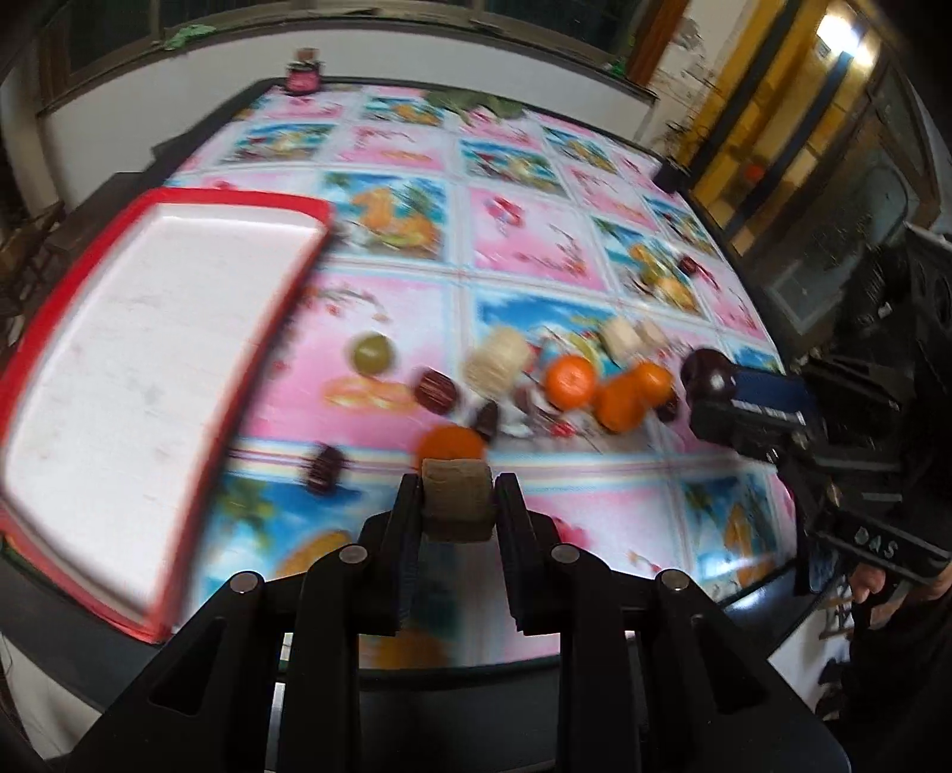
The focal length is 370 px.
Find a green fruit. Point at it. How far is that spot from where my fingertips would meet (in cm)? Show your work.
Where the fingertips would meet: pixel (456, 485), depth ≈ 13.1 cm
Green fruit: pixel (372, 352), depth ≈ 19.8 cm
Ahead = object depth - fingertip depth = 19.8 - 13.1 = 6.7 cm
Right of the fingertips ≈ -4.7 cm
Down from the fingertips ≈ -5.5 cm
Total distance = √(ahead² + right² + down²) = √(6.7² + (-4.7)² + (-5.5)²) = 9.9 cm
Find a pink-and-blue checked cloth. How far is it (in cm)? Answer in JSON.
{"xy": [524, 238], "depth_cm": 31.3}
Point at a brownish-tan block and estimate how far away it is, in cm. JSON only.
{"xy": [457, 497], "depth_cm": 11.7}
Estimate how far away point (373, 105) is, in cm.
43.0
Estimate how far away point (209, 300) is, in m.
0.203
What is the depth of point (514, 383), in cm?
21.0
